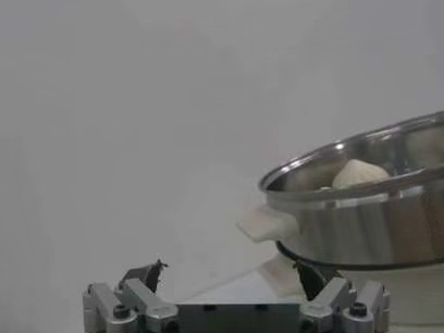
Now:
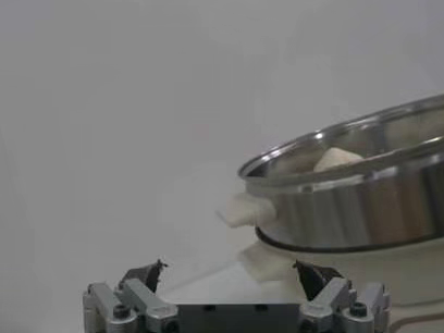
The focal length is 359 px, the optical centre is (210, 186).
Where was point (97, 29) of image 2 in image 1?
[117, 40]
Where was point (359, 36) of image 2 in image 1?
[378, 44]
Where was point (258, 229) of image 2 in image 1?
[279, 242]
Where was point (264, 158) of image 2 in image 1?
[284, 169]
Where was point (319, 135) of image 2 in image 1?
[339, 146]
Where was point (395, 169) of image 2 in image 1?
[422, 188]
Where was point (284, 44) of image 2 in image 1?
[302, 52]
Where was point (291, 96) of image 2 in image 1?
[309, 105]
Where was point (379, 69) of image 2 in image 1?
[398, 77]
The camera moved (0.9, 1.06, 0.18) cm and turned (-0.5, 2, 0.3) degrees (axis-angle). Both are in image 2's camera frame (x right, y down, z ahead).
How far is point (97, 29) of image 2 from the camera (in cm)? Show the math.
In image 1: (117, 40)
Lens distortion: small
With the camera's turn undone = (117, 40) rotated by (0.5, -2, -0.3) degrees = (102, 35)
Disparity in y = 35 - 29 = 6 px, too small to triangulate
Depth by eye ≈ 61.4 cm
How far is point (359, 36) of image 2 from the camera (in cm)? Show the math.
In image 1: (378, 44)
Lens distortion: small
With the camera's turn undone = (378, 44) rotated by (0.5, -2, -0.3) degrees = (363, 42)
Disparity in y = 42 - 36 = 6 px, too small to triangulate
Depth by eye ≈ 70.3 cm
